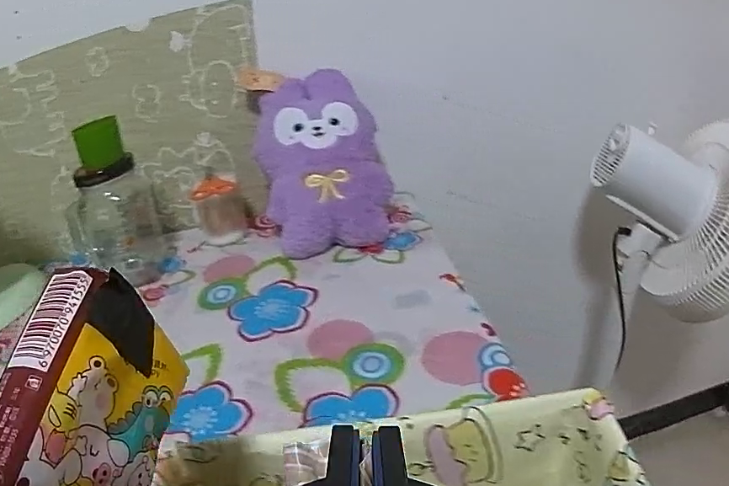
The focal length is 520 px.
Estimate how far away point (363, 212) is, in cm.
54.0
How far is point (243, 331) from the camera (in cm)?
45.3
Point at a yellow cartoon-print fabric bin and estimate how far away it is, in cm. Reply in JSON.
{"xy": [559, 447], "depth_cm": 22.4}
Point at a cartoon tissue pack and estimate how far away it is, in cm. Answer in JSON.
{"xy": [92, 382], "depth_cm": 11.1}
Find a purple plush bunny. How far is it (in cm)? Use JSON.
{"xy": [316, 151], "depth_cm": 52.8}
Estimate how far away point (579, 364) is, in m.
0.936
